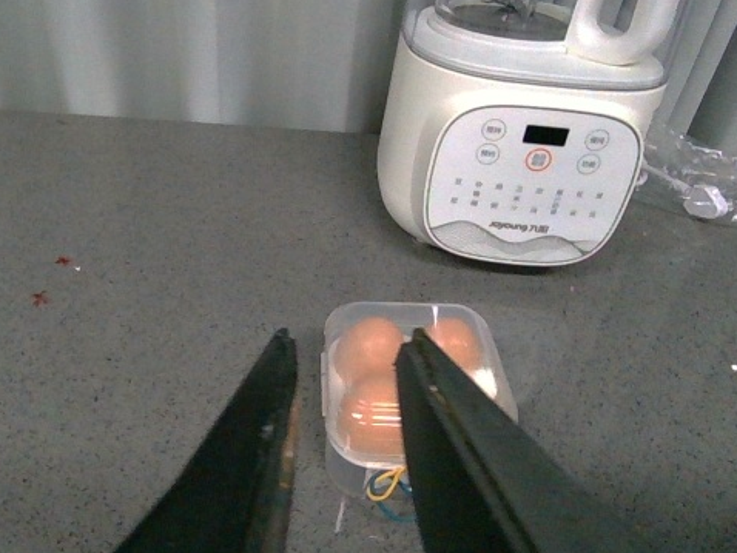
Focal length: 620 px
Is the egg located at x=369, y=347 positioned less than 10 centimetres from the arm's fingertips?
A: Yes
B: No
B
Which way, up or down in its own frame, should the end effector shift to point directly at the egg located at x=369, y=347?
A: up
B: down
B
